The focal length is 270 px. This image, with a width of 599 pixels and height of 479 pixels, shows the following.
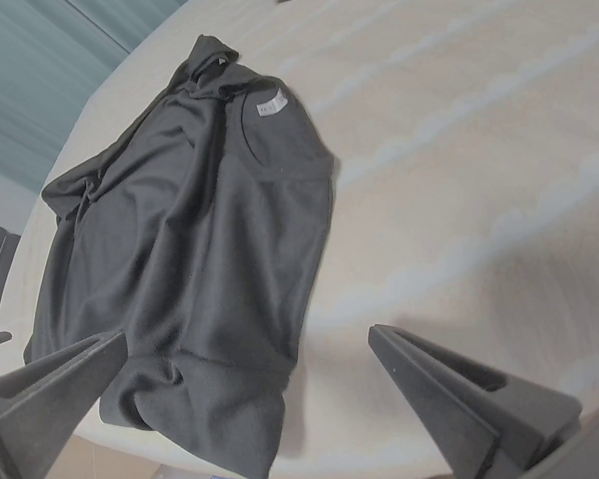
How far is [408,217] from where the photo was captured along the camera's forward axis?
0.457 ft

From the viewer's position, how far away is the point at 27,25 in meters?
0.661

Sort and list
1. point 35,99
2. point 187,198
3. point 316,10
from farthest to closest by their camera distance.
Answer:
1. point 35,99
2. point 316,10
3. point 187,198

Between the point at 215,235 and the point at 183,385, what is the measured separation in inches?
3.82

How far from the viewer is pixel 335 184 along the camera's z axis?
166 mm

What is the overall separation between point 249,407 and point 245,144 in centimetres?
18.6

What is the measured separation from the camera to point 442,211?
0.132 meters

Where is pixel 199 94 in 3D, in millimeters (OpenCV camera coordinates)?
(-113, -169, 266)

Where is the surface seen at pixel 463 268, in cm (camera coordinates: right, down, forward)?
(7.7, 1.5, 12.0)

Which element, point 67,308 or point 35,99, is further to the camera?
point 35,99

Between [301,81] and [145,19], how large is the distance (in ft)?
4.926

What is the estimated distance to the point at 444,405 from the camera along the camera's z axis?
0.203 feet

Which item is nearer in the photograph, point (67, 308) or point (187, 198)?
point (187, 198)

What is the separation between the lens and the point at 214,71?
0.280m

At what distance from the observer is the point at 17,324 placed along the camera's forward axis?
365mm

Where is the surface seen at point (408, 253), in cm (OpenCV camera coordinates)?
(5.5, 0.8, 13.3)

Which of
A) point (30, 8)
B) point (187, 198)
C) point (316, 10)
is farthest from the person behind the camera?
point (30, 8)

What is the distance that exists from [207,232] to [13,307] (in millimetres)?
687

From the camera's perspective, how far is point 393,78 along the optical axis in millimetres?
172

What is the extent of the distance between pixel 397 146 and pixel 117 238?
29.0 centimetres

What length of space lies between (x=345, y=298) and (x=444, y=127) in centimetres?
11.3

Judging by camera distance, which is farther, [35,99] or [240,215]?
[35,99]

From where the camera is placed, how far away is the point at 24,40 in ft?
2.327
